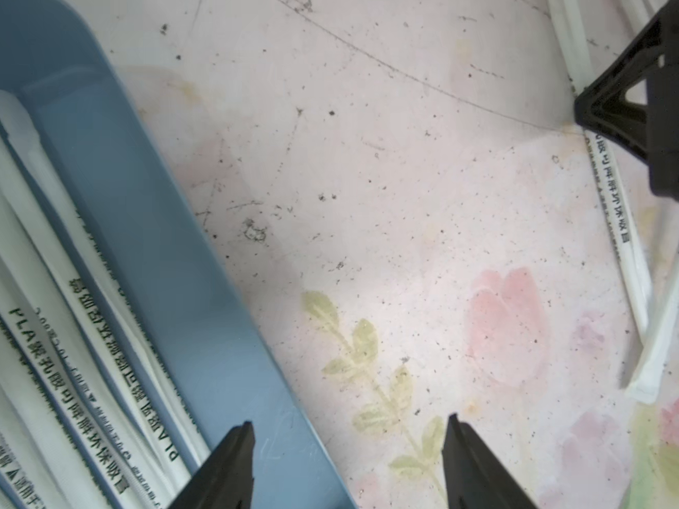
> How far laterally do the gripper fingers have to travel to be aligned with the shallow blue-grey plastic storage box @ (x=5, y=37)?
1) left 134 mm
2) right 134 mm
1)
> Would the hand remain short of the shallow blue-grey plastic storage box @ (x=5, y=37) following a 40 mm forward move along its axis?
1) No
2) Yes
2)
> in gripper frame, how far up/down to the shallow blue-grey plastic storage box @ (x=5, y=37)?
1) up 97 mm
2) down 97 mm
1)
